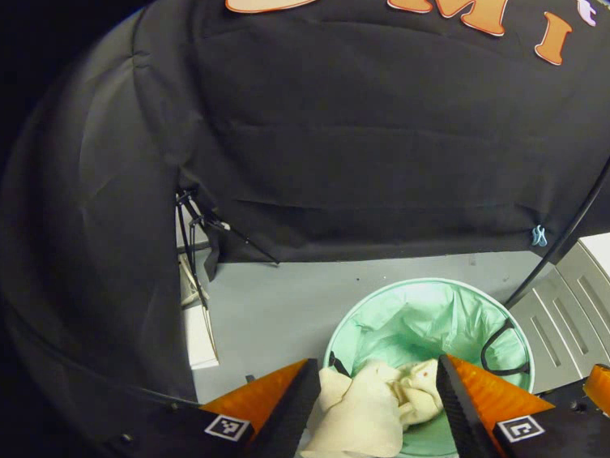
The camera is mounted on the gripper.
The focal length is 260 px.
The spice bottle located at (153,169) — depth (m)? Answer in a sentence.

I can't find the spice bottle in this picture.

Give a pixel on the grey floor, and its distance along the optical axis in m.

(283,311), 0.954 m

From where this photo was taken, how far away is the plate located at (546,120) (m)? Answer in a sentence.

I don't see a plate.

